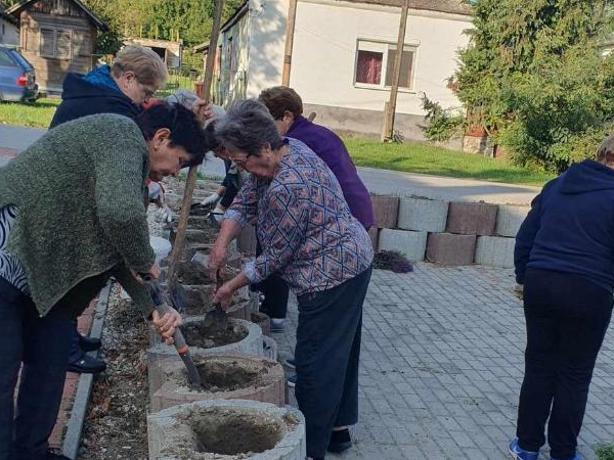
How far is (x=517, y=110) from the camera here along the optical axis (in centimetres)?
1774

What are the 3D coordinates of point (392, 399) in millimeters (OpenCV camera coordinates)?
(554, 1097, 4512)

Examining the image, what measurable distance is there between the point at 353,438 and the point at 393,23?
63.6 ft

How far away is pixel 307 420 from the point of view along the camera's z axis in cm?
323

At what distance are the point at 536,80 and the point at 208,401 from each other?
16.2 metres

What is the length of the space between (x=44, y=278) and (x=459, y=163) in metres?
16.4

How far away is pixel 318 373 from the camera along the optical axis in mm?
3153

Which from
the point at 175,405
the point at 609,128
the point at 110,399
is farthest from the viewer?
the point at 609,128

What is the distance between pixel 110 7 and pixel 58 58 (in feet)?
44.5

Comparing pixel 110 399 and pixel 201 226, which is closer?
pixel 110 399

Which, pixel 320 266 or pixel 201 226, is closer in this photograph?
pixel 320 266

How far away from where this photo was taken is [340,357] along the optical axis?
10.5 ft

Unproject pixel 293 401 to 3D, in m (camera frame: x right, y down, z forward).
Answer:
(-0.08, 1.05, 4.30)

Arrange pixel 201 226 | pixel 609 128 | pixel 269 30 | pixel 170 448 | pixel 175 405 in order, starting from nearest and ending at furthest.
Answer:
pixel 170 448 → pixel 175 405 → pixel 201 226 → pixel 609 128 → pixel 269 30

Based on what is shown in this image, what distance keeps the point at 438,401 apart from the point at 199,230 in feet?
9.18

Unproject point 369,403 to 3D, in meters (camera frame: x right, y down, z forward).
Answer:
(0.40, 1.10, 4.43)

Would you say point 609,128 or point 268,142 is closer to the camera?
point 268,142

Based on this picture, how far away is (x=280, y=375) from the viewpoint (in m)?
3.19

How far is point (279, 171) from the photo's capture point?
118 inches

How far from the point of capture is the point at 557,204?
347 centimetres

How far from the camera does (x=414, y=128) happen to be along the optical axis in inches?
869

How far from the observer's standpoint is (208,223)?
6654mm

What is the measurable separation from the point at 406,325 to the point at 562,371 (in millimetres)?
2614
